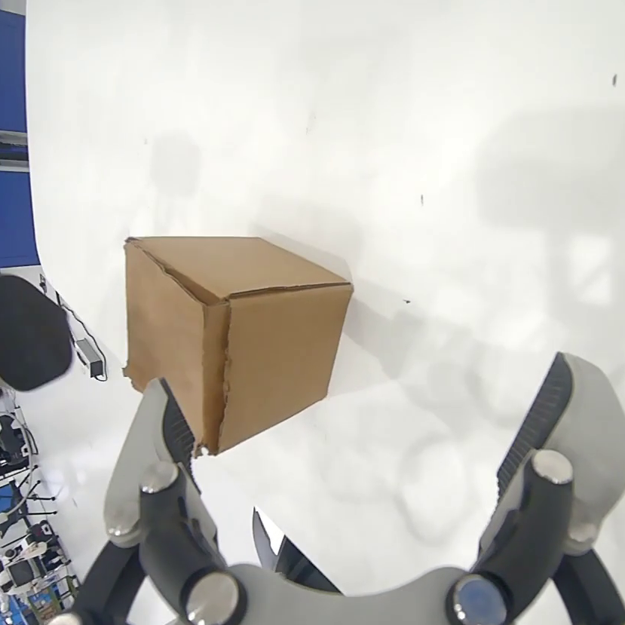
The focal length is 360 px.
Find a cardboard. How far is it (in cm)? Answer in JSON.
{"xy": [241, 323], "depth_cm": 13.9}
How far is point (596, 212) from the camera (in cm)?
12.7
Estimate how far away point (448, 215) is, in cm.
15.7
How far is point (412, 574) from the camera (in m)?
0.223
